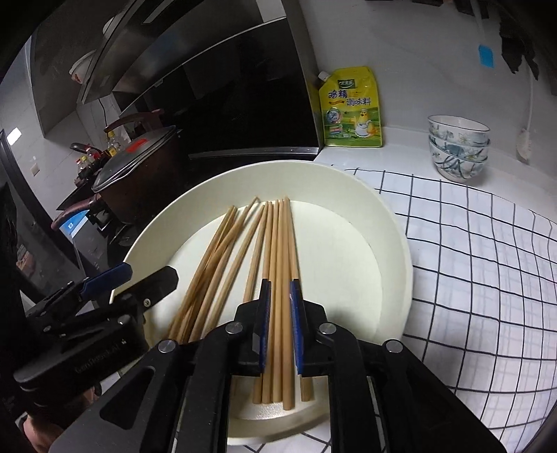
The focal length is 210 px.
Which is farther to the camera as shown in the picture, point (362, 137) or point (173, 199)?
point (362, 137)

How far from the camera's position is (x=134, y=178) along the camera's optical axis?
0.826 feet

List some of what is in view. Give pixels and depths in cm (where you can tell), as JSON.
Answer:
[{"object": "large cream dish", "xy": [396, 240], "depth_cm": 14.5}, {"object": "white countertop", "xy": [401, 149], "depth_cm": 36.4}, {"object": "black grid", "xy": [470, 278]}, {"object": "yellow seasoning pouch", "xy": [352, 108], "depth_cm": 36.2}]

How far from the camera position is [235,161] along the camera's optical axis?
1.662 ft

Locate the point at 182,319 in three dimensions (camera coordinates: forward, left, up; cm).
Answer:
(19.1, 9.9, -8.3)

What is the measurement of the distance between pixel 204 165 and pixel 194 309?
1.512ft

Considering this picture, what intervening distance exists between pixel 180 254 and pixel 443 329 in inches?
12.75

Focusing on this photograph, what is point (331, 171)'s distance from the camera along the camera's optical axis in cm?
21.7

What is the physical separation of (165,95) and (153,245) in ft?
1.737

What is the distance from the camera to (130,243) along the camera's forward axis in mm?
297

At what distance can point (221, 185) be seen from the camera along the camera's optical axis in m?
0.279

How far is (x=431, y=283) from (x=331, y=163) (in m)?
0.278

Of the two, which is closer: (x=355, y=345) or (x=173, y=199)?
(x=355, y=345)

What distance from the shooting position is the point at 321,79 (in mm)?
350

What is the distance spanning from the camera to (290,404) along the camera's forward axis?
0.403 ft

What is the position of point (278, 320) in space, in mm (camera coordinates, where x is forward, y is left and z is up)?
(173, 1, -70)

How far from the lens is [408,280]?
0.115 metres

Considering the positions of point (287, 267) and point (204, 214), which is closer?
point (287, 267)
